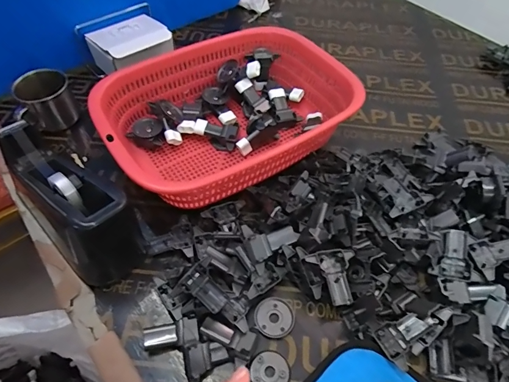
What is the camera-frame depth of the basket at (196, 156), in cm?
53.2
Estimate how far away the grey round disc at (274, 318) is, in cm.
40.3
